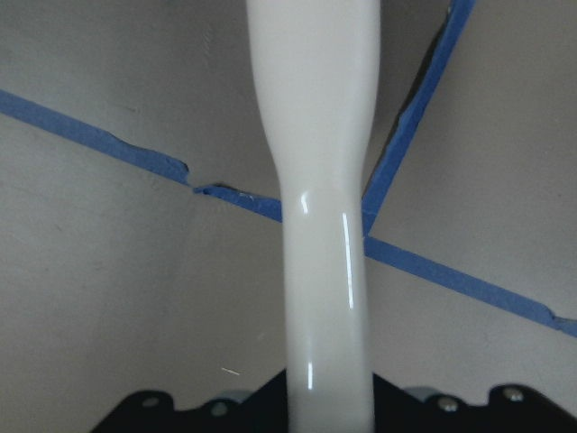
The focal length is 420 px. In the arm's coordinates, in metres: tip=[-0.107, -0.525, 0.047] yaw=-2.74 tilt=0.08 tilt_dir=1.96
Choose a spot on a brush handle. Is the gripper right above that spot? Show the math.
Brush handle: pixel (313, 47)
Where the gripper would land: (315, 314)
Error right in the picture ≈ -0.003 m
Error up in the picture ≈ 0.113 m
Picture right, in the arm's axes = (cos(yaw), sin(yaw)) = (cos(-2.74), sin(-2.74)) = (-0.920, -0.391)
Picture up, in the arm's axes = (-sin(yaw), cos(yaw)) = (0.391, -0.920)
Move = error right × picture right + error up × picture up = -0.003 × (-0.920, -0.391) + 0.113 × (0.391, -0.920) = (0.047, -0.103) m
New position = tip + move = (-0.107, -0.525) + (0.047, -0.103) = (-0.060, -0.628) m
Distance to move = √(0.047² + (-0.103)²) = 0.113 m
Lined up (within 0.02 m)? 0.113 ≥ 0.02, so no
